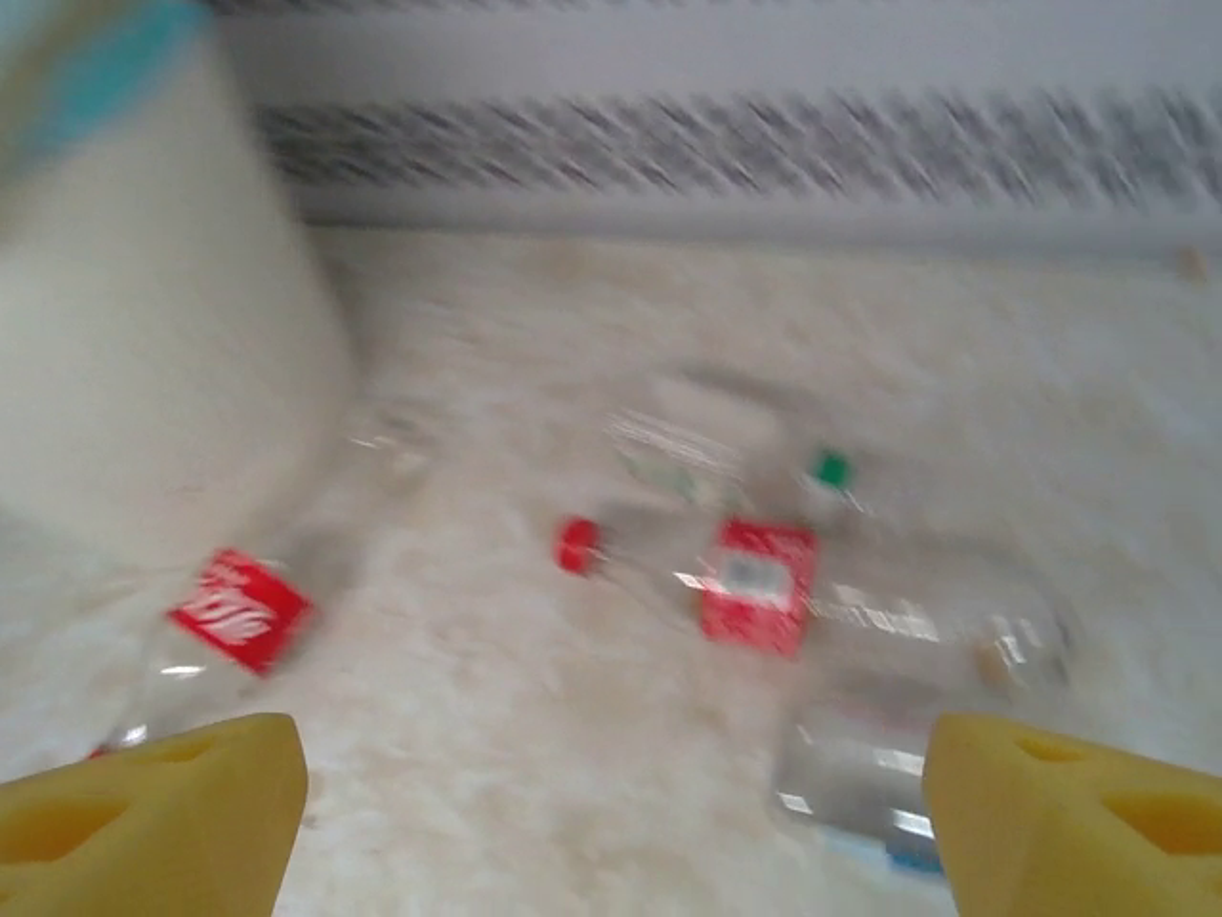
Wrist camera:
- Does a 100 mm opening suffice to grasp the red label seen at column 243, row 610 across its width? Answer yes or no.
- Yes
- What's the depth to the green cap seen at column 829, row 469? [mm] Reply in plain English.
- Around 389 mm.
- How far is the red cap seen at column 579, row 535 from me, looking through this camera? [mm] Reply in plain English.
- That's 390 mm.
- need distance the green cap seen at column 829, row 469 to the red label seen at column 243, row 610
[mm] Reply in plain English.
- Estimated: 308 mm.
